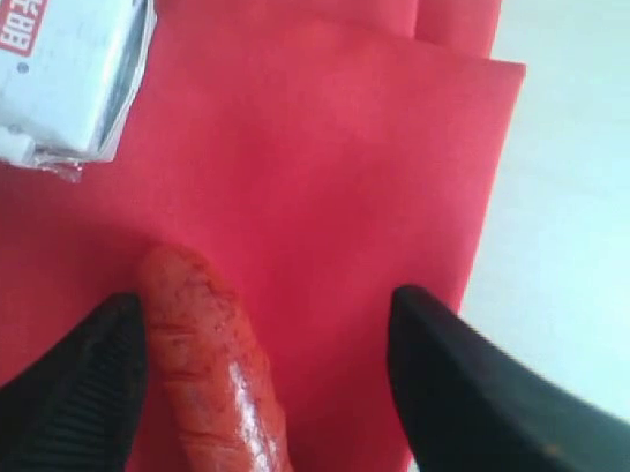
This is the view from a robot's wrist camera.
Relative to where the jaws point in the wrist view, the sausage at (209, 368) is 0.02m down.
